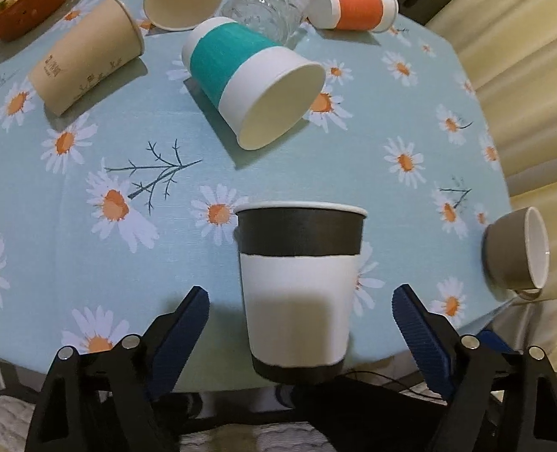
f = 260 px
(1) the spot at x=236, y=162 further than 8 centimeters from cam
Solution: Yes
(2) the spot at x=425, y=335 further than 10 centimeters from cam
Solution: No
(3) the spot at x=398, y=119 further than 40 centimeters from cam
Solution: No
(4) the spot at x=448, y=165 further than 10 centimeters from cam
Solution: Yes
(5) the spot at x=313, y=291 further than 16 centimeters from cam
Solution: No
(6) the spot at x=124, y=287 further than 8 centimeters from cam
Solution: Yes
